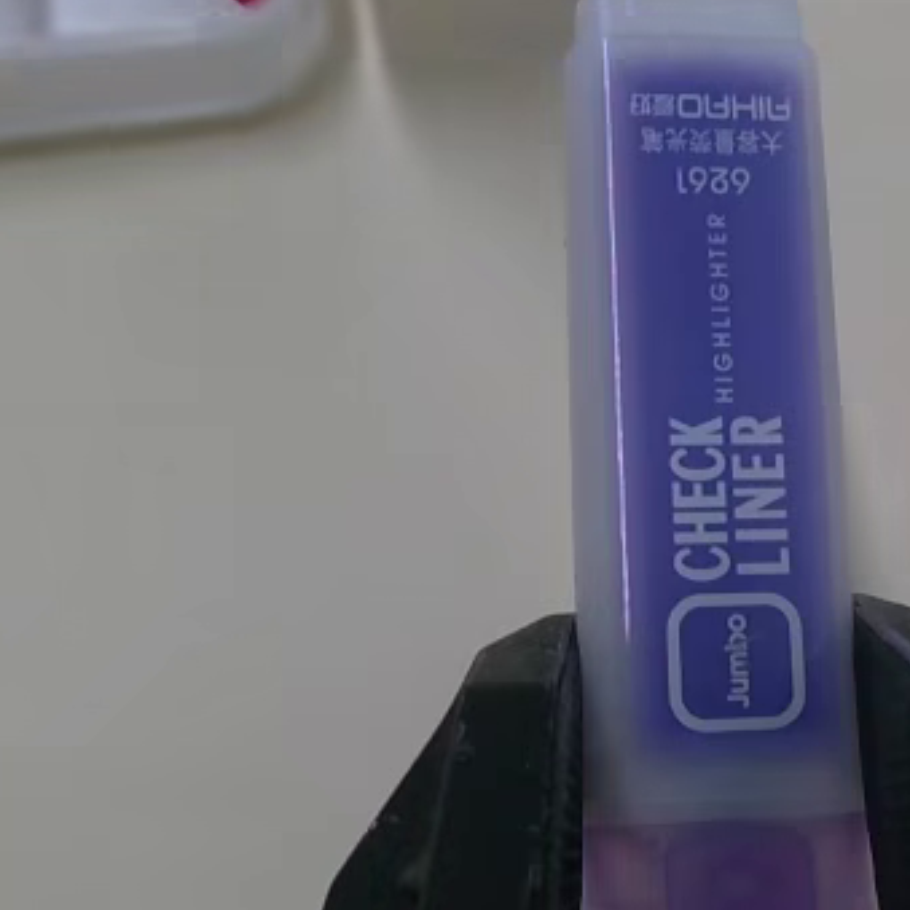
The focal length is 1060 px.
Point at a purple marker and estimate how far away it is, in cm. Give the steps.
Position in the image: (728, 908)
Endpoints: (579, 592), (847, 576)
Span in the image = √((847 - 579)² + (592 - 576)²) = 268 px
Physical span ≈ 2.3 cm
Distance = focal length · physical span / span in the image = 1060 · 2.3 / 268 = 9.1 cm
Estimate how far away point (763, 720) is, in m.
0.087
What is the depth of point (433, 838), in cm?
6.7
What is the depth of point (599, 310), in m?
0.091
